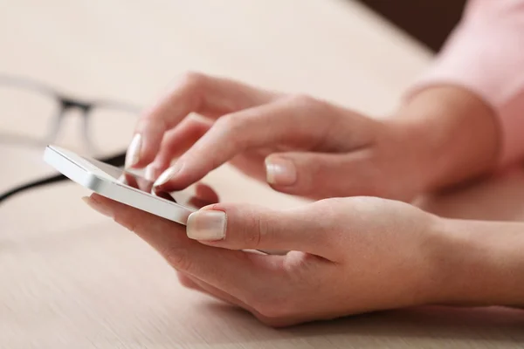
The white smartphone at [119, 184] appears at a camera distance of 40.8 cm.
